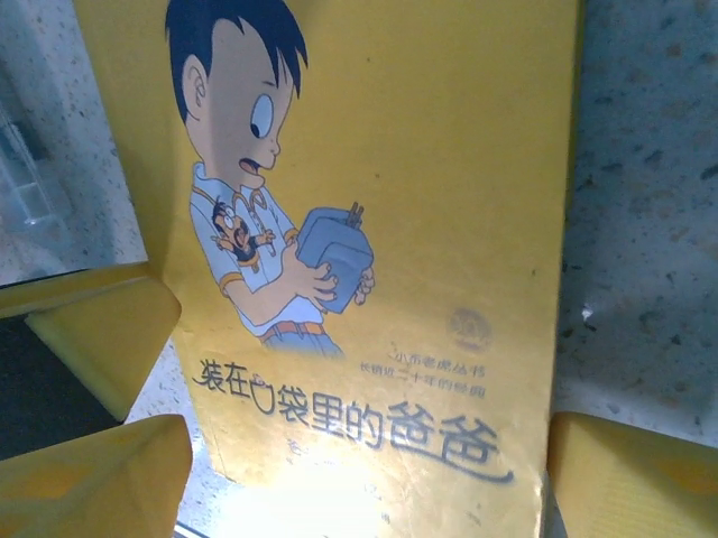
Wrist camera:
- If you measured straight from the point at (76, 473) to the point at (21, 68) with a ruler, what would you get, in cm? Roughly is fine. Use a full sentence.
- A string stretched from the point at (76, 473) to the point at (21, 68) would measure 19 cm.
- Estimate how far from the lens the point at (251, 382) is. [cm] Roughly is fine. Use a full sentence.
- In this image, the depth of the point at (251, 382) is roughly 15 cm.
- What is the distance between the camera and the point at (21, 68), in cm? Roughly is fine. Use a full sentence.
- From where the picture was taken, the point at (21, 68) is about 18 cm away.
